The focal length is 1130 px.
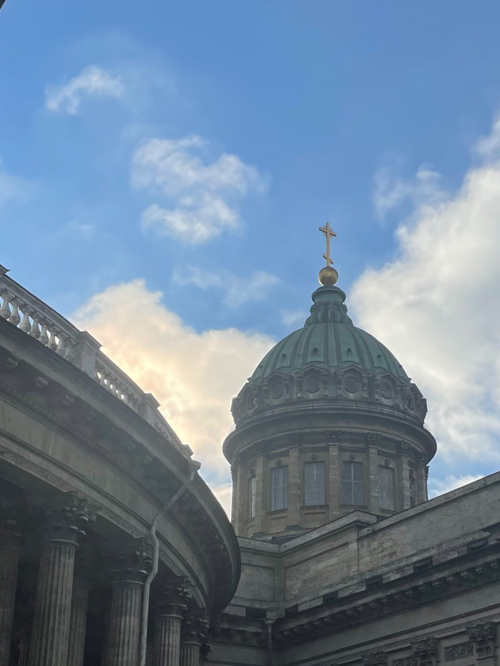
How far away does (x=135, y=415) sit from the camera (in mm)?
26146

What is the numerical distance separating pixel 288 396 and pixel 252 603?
16997 millimetres

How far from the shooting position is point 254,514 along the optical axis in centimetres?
6431

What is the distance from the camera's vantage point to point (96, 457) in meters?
25.4

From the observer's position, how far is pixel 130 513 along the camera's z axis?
88.1 ft

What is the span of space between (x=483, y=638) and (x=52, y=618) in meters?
20.3

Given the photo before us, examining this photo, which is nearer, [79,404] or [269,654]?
[79,404]

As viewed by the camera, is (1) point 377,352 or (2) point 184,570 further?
(1) point 377,352

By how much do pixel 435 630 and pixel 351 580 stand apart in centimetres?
692

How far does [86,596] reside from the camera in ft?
91.0

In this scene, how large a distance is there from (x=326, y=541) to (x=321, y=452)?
1244cm

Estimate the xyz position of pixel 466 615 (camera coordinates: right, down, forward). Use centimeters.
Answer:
(789, 1029, 4002)

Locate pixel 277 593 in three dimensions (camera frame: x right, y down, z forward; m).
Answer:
(1.32, 12.68, 54.04)

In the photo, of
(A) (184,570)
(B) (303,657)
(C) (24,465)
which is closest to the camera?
(C) (24,465)

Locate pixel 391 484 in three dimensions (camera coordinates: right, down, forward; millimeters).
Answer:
(8121, 8713, 64069)

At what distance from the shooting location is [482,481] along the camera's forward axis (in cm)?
4278

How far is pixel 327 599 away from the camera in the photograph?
46847 mm

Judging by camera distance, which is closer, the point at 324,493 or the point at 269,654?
the point at 269,654

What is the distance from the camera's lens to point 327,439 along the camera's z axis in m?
64.1

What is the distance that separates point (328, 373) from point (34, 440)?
44611mm

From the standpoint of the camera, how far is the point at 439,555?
41.4m

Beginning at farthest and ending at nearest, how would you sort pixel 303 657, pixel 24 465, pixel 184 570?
pixel 303 657 > pixel 184 570 > pixel 24 465

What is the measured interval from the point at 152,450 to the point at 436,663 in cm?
1926
